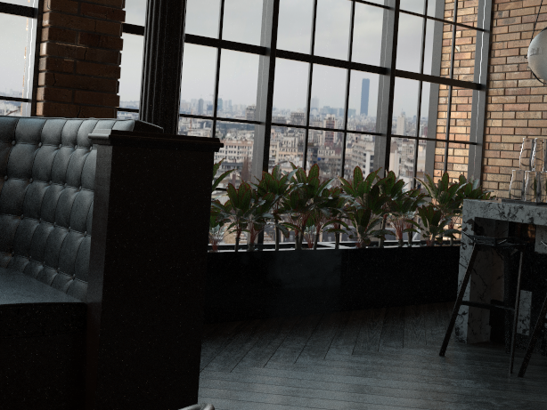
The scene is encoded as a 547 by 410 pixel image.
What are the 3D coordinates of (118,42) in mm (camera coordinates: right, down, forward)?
(-969, -1026, 4988)

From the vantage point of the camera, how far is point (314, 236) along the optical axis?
6288 mm

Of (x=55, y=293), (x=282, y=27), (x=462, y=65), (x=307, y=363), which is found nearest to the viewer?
(x=55, y=293)

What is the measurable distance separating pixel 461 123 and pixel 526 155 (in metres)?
2.28

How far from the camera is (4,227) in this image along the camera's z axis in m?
3.82

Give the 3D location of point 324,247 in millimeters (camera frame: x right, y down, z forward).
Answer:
(381, 314, 5858)

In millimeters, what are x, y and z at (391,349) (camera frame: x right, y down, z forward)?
(697, 853, 4677)

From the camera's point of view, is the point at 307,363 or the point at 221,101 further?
the point at 221,101

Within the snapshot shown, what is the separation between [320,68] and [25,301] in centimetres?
373

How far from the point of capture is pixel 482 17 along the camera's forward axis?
23.7 feet

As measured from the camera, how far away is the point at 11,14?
189 inches

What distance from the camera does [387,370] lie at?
422cm

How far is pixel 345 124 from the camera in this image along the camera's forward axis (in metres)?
6.35

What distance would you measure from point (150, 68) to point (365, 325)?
2.38 metres

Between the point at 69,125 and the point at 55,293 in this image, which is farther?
the point at 69,125

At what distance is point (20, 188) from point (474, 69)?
15.5 ft

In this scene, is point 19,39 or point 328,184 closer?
point 19,39

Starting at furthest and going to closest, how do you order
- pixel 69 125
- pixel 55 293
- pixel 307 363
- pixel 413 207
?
1. pixel 413 207
2. pixel 307 363
3. pixel 69 125
4. pixel 55 293

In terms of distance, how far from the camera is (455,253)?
21.0 feet

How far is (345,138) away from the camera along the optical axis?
6.37 meters

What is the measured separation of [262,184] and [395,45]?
76.0 inches

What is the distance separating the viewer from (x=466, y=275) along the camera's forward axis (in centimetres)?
464

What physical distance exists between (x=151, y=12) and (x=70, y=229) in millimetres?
1254
